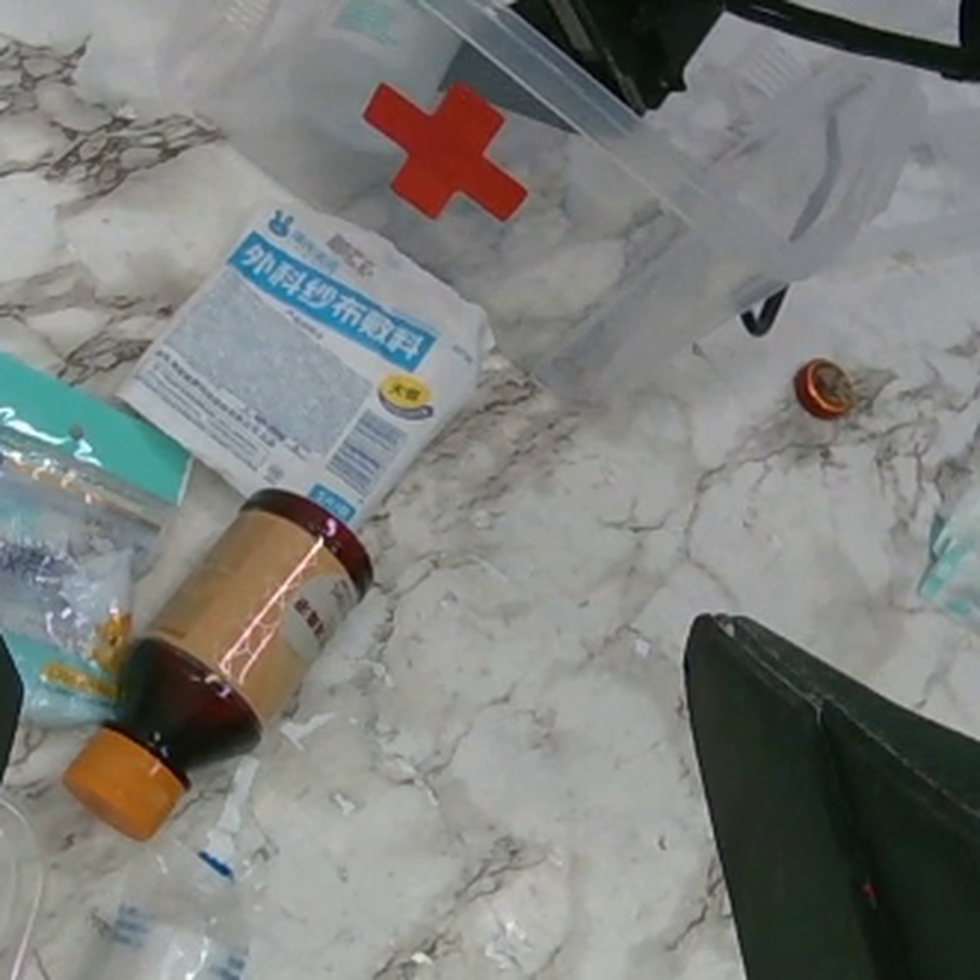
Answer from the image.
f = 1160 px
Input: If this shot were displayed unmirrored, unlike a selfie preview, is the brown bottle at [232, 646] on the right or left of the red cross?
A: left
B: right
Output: A: left
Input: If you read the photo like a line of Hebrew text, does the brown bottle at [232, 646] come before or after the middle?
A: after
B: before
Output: A: after
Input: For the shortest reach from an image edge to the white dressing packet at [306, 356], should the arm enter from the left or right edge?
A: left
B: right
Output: A: left
